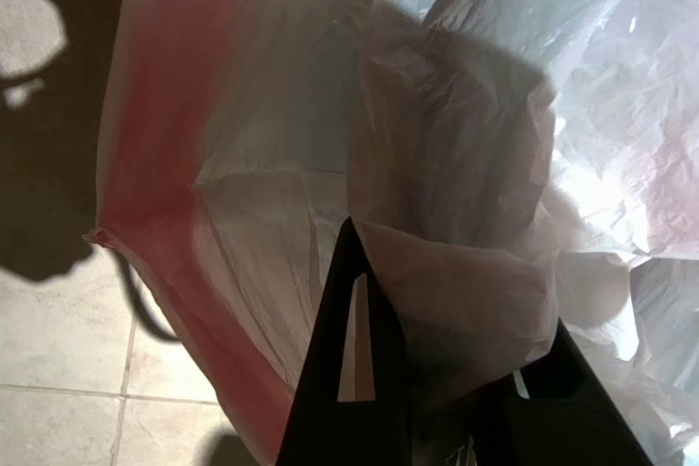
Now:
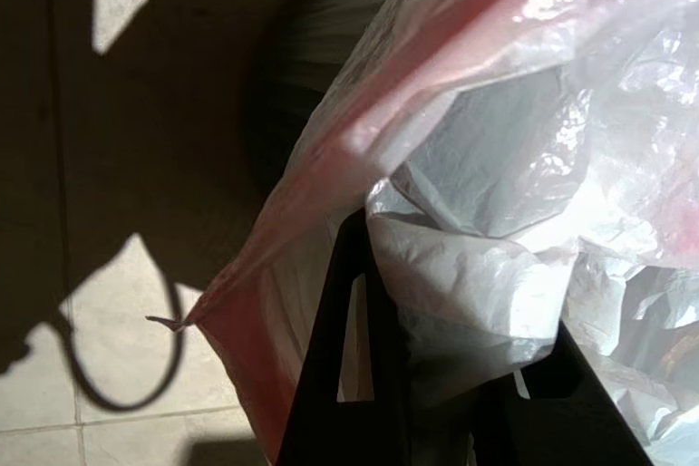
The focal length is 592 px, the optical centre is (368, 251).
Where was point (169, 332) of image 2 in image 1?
hidden
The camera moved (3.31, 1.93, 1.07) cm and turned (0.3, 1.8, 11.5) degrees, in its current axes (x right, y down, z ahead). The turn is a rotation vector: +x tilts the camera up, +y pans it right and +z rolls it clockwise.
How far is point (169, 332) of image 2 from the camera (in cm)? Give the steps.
Same point in image 1: hidden, so can't triangulate
Depth by eye ≈ 38.3 cm
